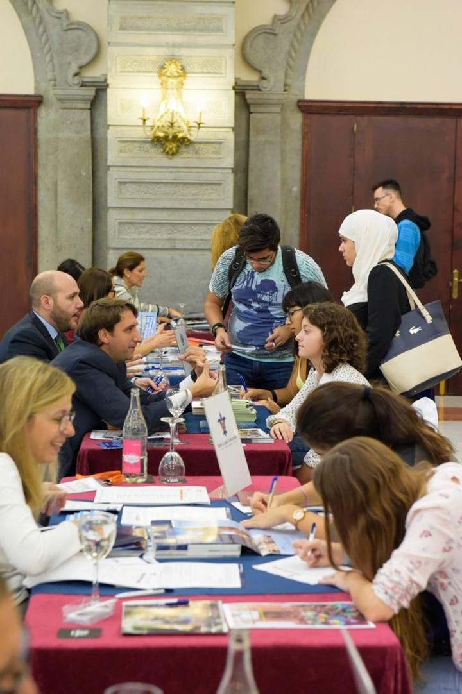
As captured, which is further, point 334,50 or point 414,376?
point 334,50

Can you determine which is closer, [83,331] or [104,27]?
[83,331]

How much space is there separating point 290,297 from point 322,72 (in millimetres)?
4525

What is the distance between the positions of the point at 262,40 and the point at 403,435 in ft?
21.8

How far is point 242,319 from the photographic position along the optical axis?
5375 mm

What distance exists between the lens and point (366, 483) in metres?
2.13

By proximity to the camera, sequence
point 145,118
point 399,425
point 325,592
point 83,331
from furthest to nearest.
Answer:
1. point 145,118
2. point 83,331
3. point 399,425
4. point 325,592

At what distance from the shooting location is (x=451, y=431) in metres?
7.69

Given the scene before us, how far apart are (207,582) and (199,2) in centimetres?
664

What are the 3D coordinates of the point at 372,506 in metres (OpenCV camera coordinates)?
(0.30, 0.34, 2.15)

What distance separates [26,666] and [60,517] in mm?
1782

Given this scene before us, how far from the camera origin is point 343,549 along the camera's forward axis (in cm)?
222

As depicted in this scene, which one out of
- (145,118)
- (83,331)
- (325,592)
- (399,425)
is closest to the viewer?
(325,592)

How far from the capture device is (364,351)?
12.8 feet

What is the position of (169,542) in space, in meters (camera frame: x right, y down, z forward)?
(-0.15, 0.47, 2.43)

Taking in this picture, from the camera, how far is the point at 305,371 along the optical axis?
487 centimetres

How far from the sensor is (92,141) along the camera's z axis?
859 centimetres

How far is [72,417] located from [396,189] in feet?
18.6

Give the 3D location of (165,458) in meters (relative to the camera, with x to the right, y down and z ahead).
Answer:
(-0.21, 0.36, 3.26)

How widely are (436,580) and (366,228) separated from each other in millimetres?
2861

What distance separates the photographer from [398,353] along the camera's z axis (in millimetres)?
4570

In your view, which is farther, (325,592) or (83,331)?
(83,331)

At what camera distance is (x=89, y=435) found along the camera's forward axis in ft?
12.7
